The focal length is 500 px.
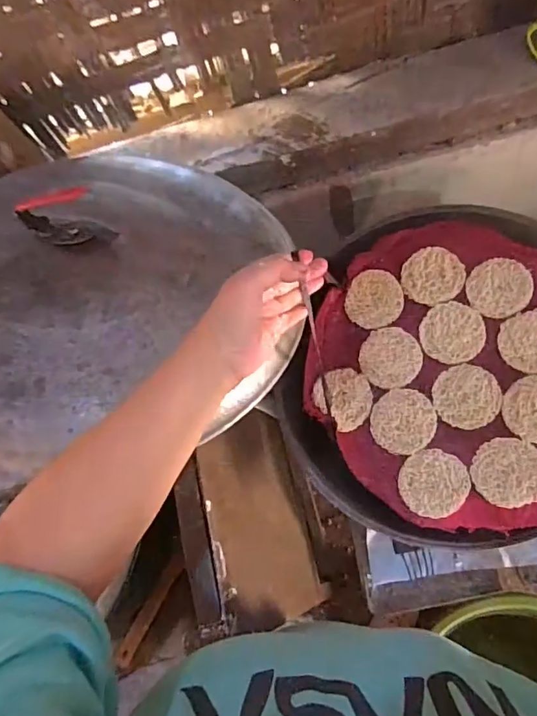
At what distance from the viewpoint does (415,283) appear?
65.5 centimetres

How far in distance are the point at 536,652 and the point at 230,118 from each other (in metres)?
1.184

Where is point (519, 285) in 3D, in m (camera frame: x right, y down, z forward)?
(0.323, -0.090, 0.605)

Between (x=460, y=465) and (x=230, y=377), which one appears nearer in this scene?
(x=230, y=377)

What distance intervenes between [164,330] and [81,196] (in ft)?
0.641

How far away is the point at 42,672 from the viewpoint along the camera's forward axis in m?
0.244

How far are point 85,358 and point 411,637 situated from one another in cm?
37.2

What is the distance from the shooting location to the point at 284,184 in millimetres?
771

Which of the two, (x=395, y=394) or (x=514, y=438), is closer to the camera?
(x=514, y=438)

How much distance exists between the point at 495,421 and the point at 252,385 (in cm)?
29.8

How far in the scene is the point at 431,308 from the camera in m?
0.637

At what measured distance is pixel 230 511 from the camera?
52.6cm

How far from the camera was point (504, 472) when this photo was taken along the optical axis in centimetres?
53.3

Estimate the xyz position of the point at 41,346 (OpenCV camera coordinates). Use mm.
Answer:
(-202, -7, 496)

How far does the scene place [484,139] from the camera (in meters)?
0.733

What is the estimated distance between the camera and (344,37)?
72.1cm

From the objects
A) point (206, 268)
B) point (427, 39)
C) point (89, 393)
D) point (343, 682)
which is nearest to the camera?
point (343, 682)

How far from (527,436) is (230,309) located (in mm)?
395

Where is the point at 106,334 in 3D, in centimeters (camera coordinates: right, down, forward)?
(-14.6, -1.9, 49.9)

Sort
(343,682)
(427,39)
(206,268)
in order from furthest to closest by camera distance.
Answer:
(427,39), (206,268), (343,682)

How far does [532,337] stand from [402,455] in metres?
0.216

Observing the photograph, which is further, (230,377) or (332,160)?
(332,160)

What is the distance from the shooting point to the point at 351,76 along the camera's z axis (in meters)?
0.758
